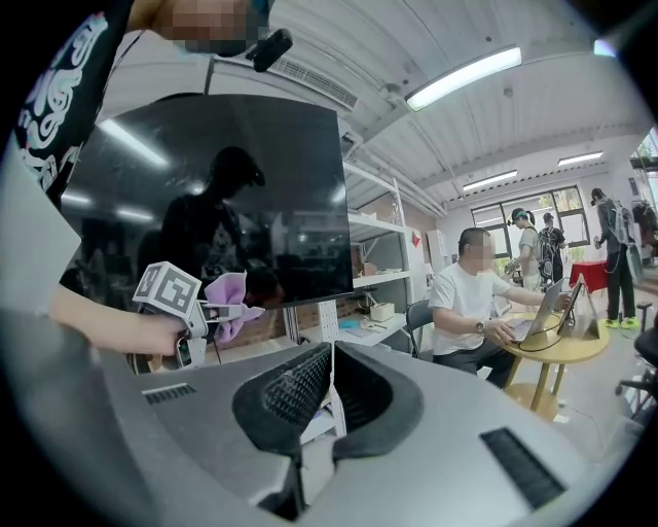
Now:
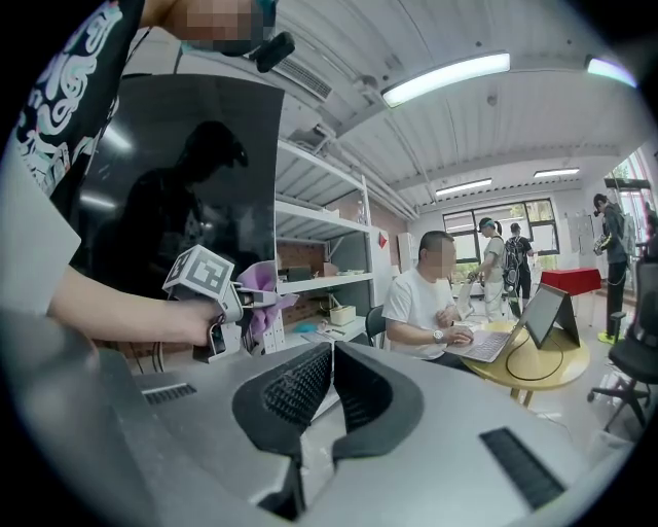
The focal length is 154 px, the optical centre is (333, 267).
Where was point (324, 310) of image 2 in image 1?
[362, 308]
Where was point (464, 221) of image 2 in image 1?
[492, 215]
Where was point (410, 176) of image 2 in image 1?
[436, 173]
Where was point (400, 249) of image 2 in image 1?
[430, 247]
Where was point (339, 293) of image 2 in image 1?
[377, 292]
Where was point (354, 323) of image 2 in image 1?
[393, 319]
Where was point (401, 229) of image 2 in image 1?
[430, 226]
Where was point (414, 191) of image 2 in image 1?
[441, 188]
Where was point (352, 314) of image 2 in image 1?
[391, 311]
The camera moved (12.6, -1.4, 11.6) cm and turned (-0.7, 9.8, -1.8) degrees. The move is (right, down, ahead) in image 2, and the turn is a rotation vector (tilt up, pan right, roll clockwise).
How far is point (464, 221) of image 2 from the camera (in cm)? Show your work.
In image 1: (492, 215)
Lens distortion: too large to triangulate
Depth by eye ≈ 389.8 cm
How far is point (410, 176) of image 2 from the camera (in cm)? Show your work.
In image 1: (436, 173)
Lens distortion: too large to triangulate
Depth by eye ≈ 292.3 cm
